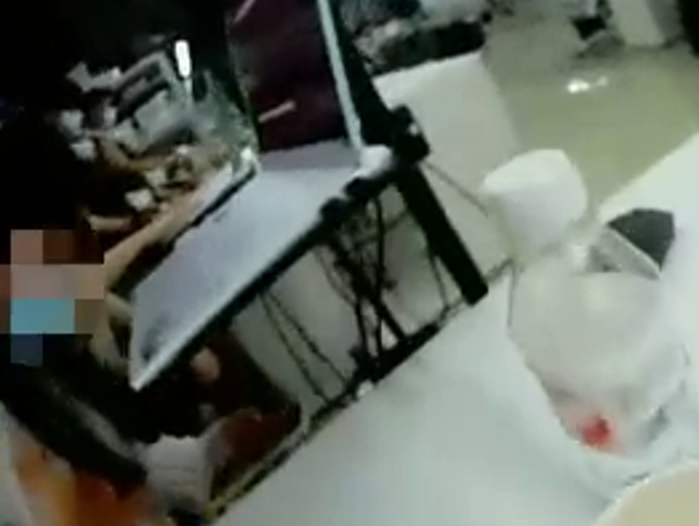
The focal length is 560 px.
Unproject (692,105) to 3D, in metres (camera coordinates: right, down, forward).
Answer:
(1.624, -0.821, 2.336)

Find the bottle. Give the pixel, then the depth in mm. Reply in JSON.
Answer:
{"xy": [593, 321], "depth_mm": 169}

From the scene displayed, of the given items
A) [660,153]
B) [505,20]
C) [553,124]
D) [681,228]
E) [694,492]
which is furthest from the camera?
[505,20]

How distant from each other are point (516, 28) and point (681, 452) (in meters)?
4.82

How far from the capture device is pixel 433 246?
2.139 feet

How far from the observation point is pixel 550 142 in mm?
2797

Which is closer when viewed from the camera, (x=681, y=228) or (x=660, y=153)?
(x=681, y=228)

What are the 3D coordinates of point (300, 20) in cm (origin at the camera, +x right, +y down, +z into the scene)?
(-5.3, -19.5, 43.7)

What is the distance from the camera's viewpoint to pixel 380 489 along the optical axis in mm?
359

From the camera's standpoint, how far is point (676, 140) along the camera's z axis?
212.0 cm

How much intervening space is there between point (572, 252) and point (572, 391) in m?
0.05

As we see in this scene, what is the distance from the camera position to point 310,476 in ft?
1.36

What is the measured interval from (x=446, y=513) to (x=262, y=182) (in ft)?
1.48

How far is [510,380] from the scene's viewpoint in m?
0.37

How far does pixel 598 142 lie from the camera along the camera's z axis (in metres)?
2.51

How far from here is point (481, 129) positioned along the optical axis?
1.88m

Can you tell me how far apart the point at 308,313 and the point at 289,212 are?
4.279 feet

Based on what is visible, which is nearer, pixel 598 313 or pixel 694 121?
pixel 598 313
